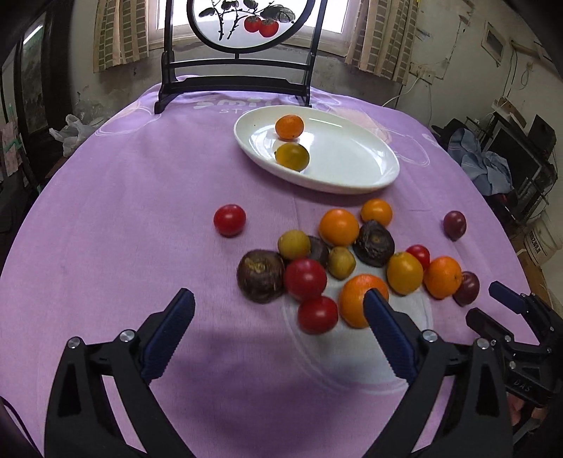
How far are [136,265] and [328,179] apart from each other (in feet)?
0.794

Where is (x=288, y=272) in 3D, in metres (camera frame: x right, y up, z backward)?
(0.007, -0.028, -0.149)

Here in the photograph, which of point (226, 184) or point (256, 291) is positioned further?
point (226, 184)

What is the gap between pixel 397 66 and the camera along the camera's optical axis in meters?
0.677

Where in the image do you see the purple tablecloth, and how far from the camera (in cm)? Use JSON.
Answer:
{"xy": [116, 218], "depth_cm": 19.3}

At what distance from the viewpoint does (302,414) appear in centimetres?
11.4

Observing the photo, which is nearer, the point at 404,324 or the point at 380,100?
the point at 404,324

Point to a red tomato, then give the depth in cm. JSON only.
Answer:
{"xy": [317, 314], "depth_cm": 14.4}

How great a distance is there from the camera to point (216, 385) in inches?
4.77

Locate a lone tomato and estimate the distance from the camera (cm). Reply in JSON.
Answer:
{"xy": [229, 220], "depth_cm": 19.2}

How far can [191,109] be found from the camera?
37.9 cm

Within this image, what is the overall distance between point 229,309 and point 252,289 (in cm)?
2.6

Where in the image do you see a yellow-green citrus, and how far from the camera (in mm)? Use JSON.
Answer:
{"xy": [292, 157], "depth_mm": 242}

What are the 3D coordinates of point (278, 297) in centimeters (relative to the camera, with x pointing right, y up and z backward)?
(0.1, -5.4, -17.2)

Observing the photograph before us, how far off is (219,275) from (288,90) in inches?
18.16

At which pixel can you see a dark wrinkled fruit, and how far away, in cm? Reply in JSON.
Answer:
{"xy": [260, 280], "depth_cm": 15.7}

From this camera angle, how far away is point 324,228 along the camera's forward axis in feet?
0.652

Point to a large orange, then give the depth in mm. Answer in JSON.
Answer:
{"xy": [355, 299], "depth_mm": 149}

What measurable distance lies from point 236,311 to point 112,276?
0.123m

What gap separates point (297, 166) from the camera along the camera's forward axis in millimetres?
248

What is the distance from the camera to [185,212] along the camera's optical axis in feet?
0.698

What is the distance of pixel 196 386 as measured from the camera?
118 mm
